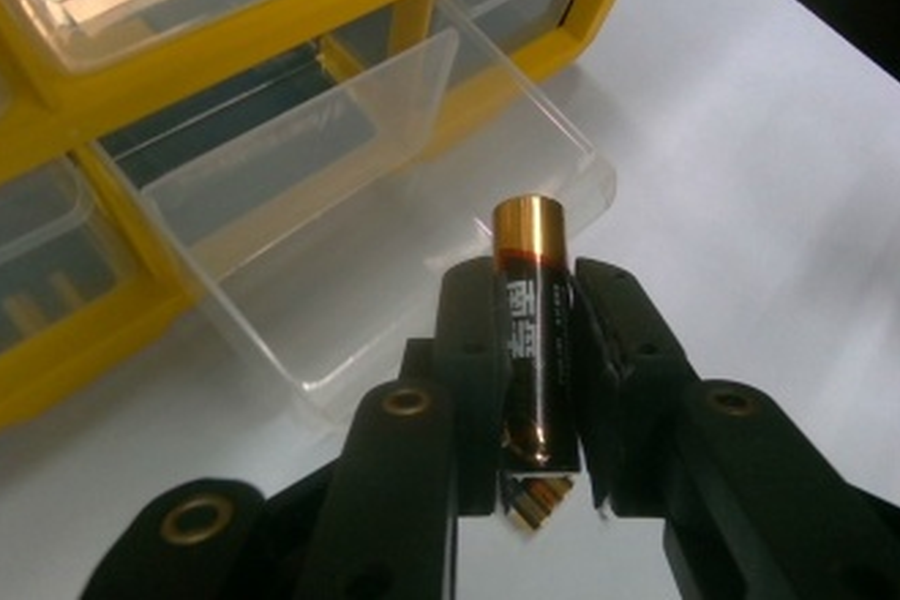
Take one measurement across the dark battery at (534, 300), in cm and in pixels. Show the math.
Actual size ≈ 4.3 cm
Edge pixels: (530, 197), (541, 472)
Size in the image = √((541 − 530)² + (472 − 197)²) = 275 px
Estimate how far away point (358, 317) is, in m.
0.253
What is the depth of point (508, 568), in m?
0.229
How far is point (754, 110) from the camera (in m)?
0.373
